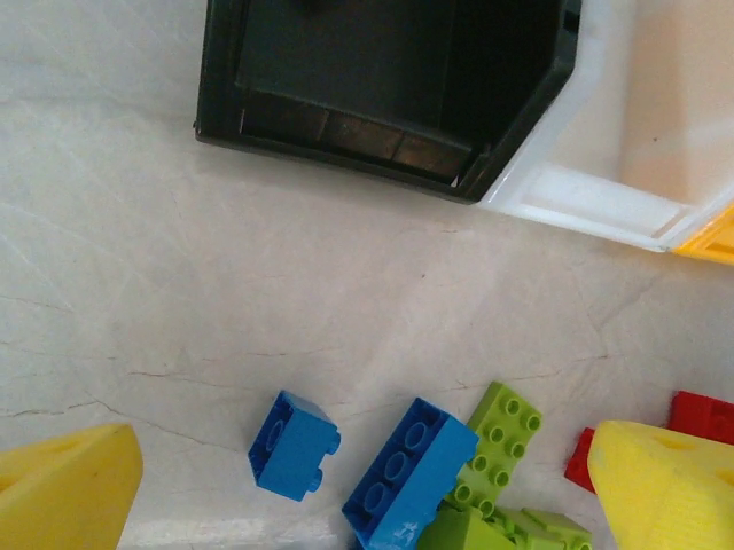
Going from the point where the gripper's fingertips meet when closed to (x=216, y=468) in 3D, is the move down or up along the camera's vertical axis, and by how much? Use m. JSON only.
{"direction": "down", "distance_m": 0.046}

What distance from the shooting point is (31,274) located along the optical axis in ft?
0.550

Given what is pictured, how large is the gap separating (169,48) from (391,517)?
0.213 metres

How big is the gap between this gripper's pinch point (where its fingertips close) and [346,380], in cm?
11.8

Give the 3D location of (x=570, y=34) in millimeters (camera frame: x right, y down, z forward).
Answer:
(73, -84, 155)

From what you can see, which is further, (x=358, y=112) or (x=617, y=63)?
(x=617, y=63)

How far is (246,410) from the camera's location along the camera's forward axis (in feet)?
0.636

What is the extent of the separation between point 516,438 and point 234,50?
0.214 metres

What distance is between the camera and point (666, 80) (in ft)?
0.807

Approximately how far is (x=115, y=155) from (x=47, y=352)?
80mm

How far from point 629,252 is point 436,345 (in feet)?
0.463

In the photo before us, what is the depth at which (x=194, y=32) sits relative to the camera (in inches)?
7.37

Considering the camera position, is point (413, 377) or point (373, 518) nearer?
point (373, 518)

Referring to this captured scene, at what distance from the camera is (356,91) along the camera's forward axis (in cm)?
20.8

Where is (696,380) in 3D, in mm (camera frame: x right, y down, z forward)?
(219, 68, 290)

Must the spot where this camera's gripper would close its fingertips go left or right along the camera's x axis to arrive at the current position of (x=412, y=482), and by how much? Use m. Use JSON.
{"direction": "right", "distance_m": 0.021}

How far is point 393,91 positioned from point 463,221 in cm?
7.3

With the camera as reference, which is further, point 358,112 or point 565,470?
point 565,470

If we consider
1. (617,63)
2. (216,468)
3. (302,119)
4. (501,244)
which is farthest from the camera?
(617,63)

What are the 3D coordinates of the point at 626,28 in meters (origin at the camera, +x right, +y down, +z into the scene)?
(0.160, -0.149, 0.267)

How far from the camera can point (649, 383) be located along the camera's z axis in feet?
0.903

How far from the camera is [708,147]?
21.9 cm

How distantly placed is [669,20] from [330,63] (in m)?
0.199

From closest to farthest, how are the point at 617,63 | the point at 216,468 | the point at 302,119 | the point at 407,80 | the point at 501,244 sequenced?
the point at 302,119
the point at 216,468
the point at 407,80
the point at 501,244
the point at 617,63

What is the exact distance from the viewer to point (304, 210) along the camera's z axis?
20.3 centimetres

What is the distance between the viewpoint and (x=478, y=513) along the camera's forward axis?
20.4 cm

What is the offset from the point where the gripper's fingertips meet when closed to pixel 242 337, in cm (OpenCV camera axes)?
(-5.1, -0.9, 10.1)
